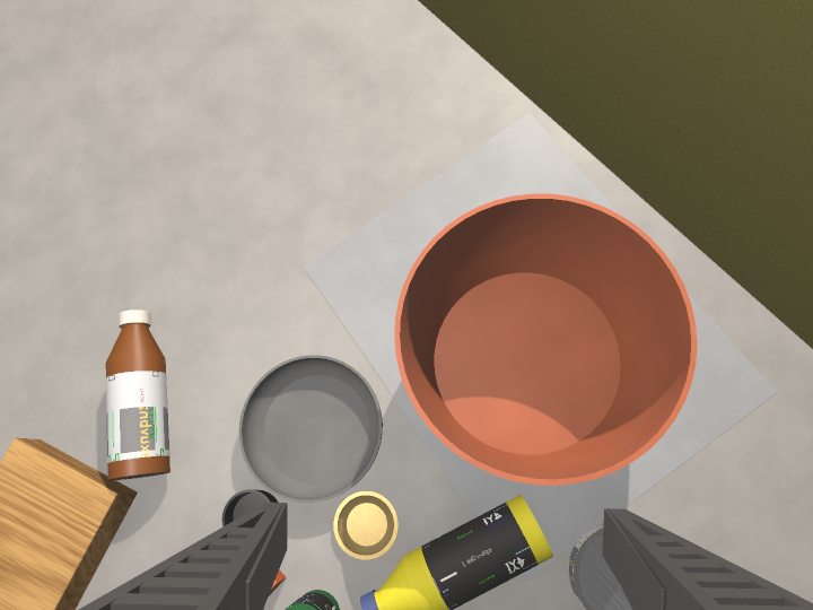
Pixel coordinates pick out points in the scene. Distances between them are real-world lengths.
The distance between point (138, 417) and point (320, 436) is 17.2 cm.
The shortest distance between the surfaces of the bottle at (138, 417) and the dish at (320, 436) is 7.3 cm.
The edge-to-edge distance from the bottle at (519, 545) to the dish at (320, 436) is 7.6 cm.
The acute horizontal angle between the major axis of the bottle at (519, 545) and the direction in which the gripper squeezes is 27 degrees.
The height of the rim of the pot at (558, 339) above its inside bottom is 13.7 cm.
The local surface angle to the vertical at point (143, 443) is 53 degrees.
